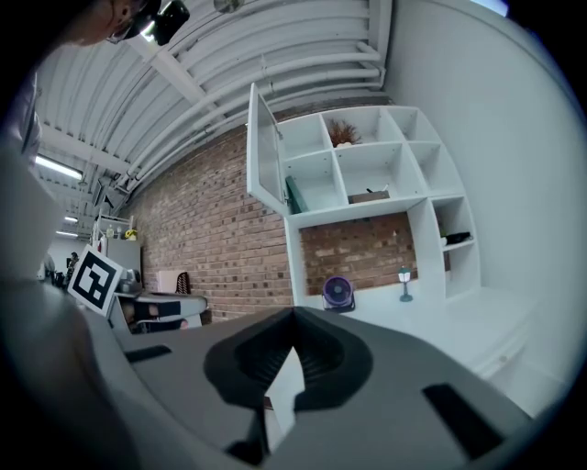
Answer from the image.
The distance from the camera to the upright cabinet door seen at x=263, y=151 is 46.2 cm.
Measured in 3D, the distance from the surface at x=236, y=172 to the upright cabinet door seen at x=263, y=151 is 81.7 cm.
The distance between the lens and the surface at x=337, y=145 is 72.0 cm.
